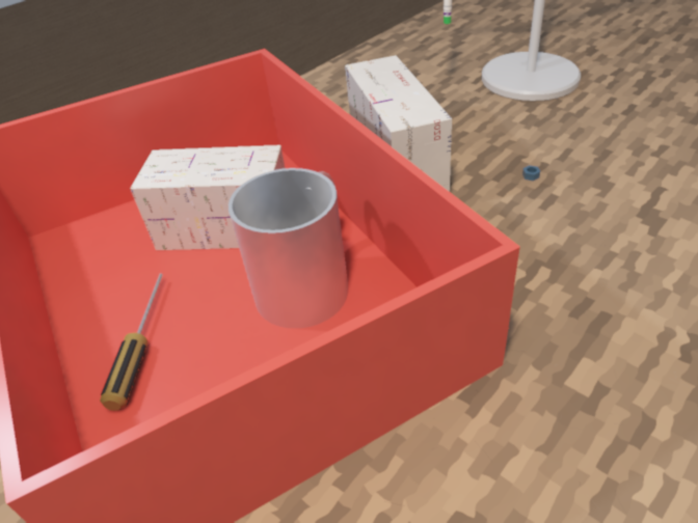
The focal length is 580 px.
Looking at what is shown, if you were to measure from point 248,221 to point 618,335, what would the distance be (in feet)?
1.016

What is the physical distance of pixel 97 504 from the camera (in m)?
0.294

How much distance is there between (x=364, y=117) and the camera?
613 mm

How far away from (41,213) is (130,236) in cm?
9.5

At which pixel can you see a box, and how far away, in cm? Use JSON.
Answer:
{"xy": [196, 193], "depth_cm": 52.3}

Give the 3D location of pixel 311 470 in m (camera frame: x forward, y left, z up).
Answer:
(0.381, 0.025, -0.137)

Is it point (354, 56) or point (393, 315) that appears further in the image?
point (354, 56)

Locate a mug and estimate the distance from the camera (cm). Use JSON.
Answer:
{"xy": [294, 257], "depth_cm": 42.9}

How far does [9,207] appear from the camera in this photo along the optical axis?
1.903ft

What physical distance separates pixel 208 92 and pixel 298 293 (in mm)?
282

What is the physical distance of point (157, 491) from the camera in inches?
12.29

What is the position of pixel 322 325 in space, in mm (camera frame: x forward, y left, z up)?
(481, 22, -53)

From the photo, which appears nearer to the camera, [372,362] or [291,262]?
[372,362]

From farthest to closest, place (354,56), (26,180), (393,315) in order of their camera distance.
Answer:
1. (354,56)
2. (26,180)
3. (393,315)

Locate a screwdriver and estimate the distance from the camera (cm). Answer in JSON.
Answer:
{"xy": [127, 364], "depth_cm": 44.5}

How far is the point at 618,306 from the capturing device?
470mm

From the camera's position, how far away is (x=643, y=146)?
2.098 ft

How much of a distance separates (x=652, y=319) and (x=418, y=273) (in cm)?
19.2

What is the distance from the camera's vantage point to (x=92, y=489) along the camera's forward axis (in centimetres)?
28.6

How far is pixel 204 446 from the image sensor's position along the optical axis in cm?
31.1
